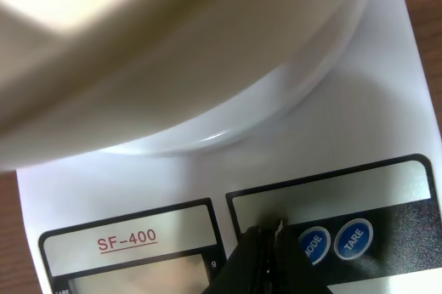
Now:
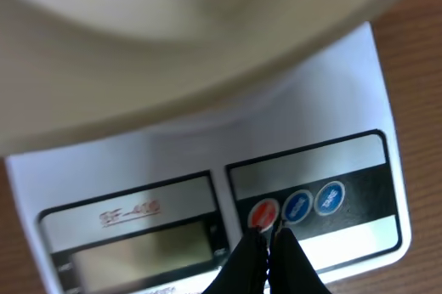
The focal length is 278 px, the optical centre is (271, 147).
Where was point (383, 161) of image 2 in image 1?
[427, 195]
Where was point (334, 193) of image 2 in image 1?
[359, 233]
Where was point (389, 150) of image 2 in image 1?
[436, 180]
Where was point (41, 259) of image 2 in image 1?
[43, 282]
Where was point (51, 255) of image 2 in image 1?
[51, 279]
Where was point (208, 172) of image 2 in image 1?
[208, 200]
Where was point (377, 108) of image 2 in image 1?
[420, 128]
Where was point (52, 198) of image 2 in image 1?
[54, 220]
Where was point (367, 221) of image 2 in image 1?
[406, 271]
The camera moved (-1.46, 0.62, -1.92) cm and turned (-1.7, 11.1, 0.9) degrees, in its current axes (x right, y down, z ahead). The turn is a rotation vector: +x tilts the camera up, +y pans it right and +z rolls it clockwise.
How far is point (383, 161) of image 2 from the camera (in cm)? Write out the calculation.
Same point in image 1: (427, 195)
Lens distortion: small
With the camera's turn undone = (427, 195) rotated by (1.7, -11.1, -0.9) degrees = (362, 181)
Shift in x = 362 - 383 = -21 px
Pixels from centre = 362 - 271 = 91 px
Depth = (focal length * move right - pixels from centre * move ahead) / shift = (278 * (-1.46) - 91 * (-1.92)) / (-21) = (-405.88 - (-174.72)) / (-21) = -231.16 / (-21) = 11.0 cm
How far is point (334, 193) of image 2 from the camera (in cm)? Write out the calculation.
Same point in image 1: (359, 233)
Lens distortion: small
With the camera's turn undone = (359, 233) rotated by (1.7, -11.1, -0.9) degrees = (303, 220)
Shift in x = 303 - 334 = -31 px
Pixels from centre = 303 - 271 = 32 px
Depth = (focal length * move right - pixels from centre * move ahead) / shift = (278 * (-1.46) - 32 * (-1.92)) / (-31) = (-405.88 - (-61.44)) / (-31) = -344.44 / (-31) = 11.1 cm
